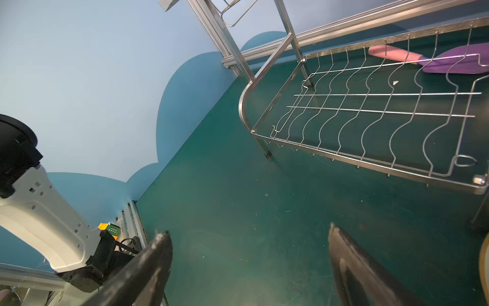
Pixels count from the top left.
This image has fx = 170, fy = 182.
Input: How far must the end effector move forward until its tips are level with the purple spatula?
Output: 9.9 inches
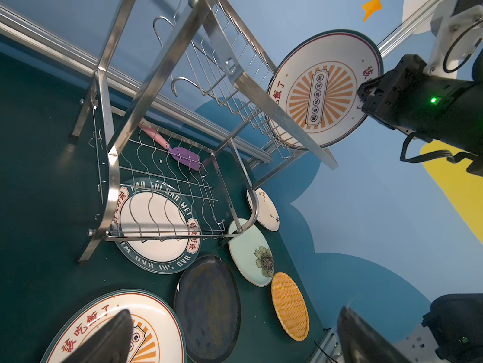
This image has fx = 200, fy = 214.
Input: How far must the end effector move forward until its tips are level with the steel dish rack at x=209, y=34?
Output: 5.3 inches
